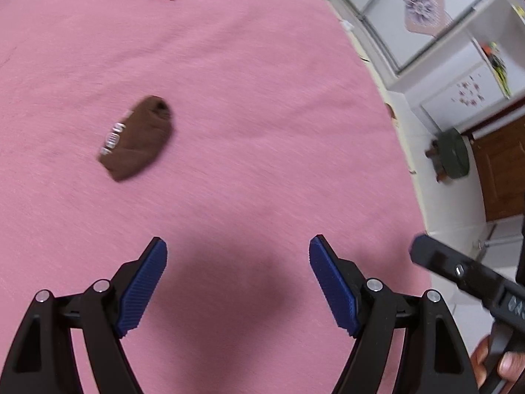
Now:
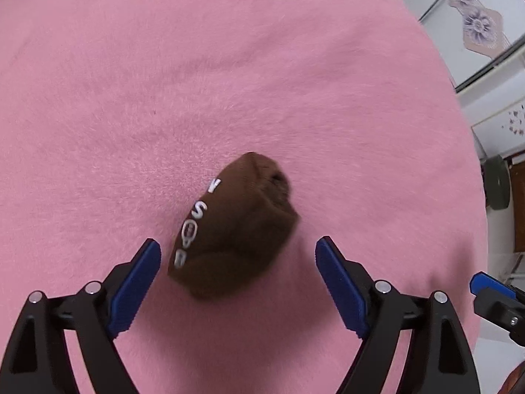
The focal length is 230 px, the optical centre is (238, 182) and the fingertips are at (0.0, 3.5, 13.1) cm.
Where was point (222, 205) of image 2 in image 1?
[131, 123]
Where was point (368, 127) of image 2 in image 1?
[238, 77]
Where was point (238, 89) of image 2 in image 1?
[148, 65]
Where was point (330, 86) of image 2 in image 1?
[212, 56]
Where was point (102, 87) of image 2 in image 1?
[68, 73]
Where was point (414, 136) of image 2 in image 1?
[287, 80]
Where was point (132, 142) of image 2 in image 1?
[86, 100]
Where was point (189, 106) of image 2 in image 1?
[119, 78]
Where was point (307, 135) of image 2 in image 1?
[187, 84]
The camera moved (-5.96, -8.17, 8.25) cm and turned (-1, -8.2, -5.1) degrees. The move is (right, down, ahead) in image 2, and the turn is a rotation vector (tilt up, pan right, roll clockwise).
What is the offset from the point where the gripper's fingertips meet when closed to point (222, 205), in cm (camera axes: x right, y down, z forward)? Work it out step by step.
In image 1: (131, 123)
Lens distortion: too large to triangulate
Depth by eye ~ 12.2 cm
Right of the camera = (x - centre x) * depth / focal length = (222 - 238) * 12.2 / 230 = -0.8 cm
Down from the camera = (y - centre y) * depth / focal length = (205 - 182) * 12.2 / 230 = 1.2 cm
Offset = (right, down, depth) - fingertips = (-0.8, 1.2, 12.2) - (0.0, 3.5, 13.1) = (-0.8, -2.3, -0.9) cm
Between the fingers? no
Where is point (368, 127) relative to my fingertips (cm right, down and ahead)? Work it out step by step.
In image 1: (238, 77)
Lens distortion: too large to triangulate
Depth by eye ~ 16.3 cm
Right of the camera ~ 10.7 cm
Down from the camera ~ -4.5 cm
Offset = (right, down, depth) - fingertips = (10.7, -4.5, 16.3) - (0.0, 3.5, 13.1) = (10.7, -8.0, 3.2) cm
Between the fingers? no
